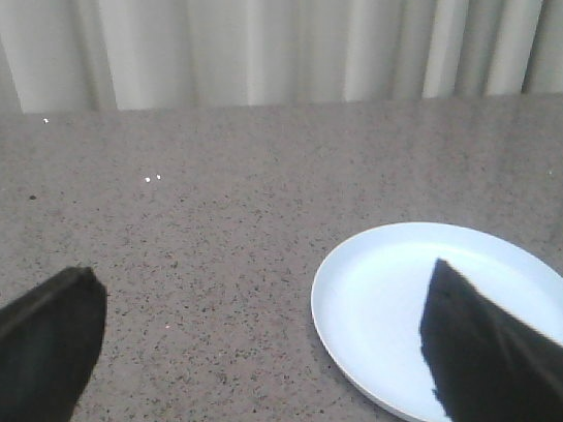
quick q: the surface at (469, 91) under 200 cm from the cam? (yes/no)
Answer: Yes.
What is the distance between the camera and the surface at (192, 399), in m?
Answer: About 0.324 m.
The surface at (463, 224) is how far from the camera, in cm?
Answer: About 46.4 cm.
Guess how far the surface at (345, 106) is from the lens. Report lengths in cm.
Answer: About 68.5 cm.
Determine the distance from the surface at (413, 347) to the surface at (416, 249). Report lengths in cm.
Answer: About 10.0 cm.
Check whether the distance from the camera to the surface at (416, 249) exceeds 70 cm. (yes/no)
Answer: No.
